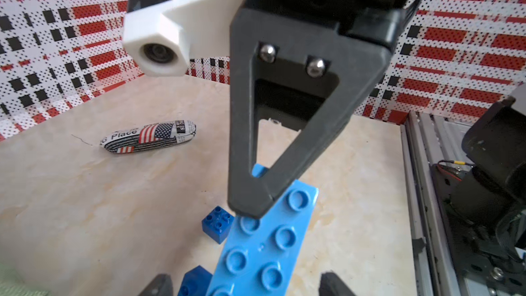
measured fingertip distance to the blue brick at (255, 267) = 0.9 centimetres.
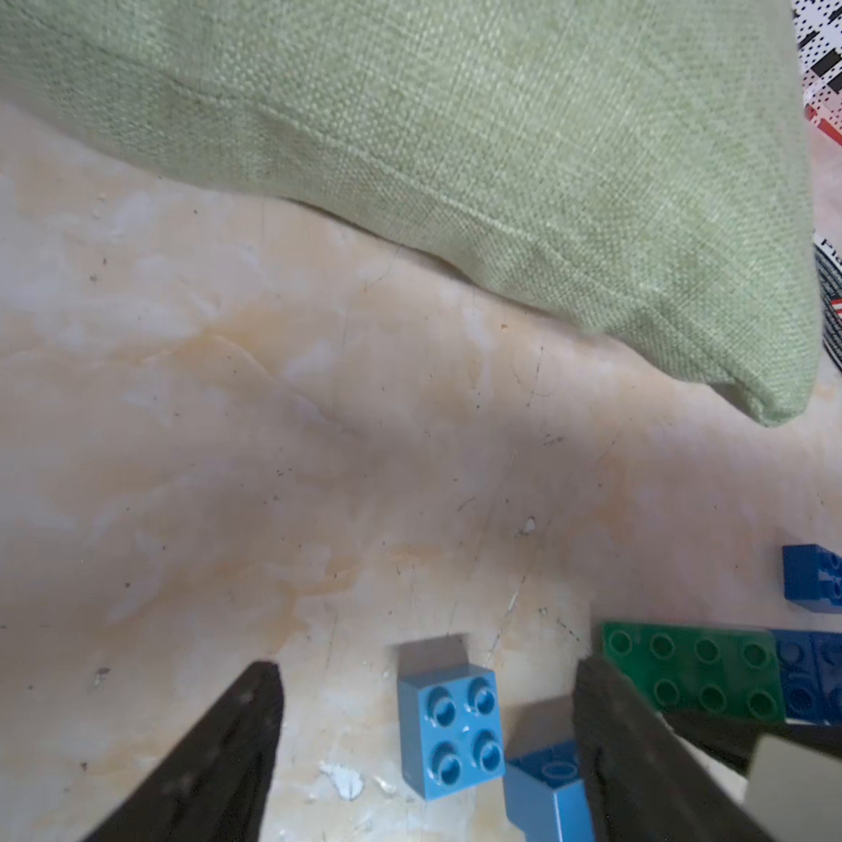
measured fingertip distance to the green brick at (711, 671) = 15.2 centimetres.
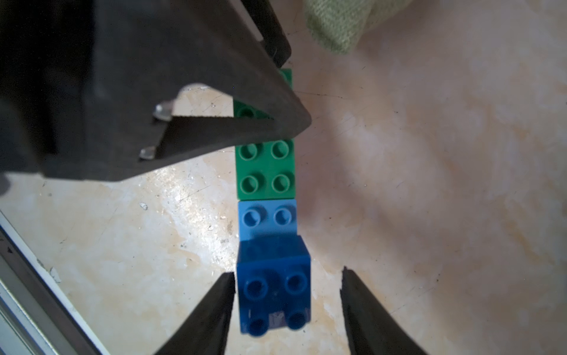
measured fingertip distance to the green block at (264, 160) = 6.0 centimetres.
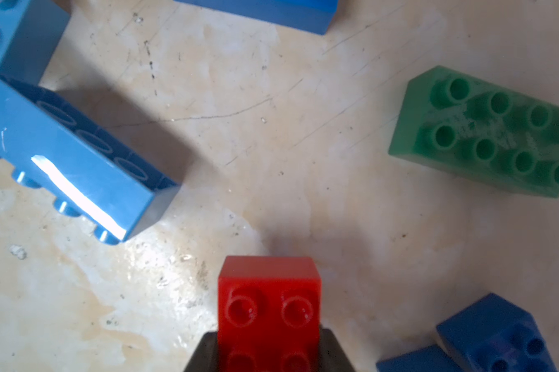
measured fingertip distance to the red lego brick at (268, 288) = 2.8 centimetres.
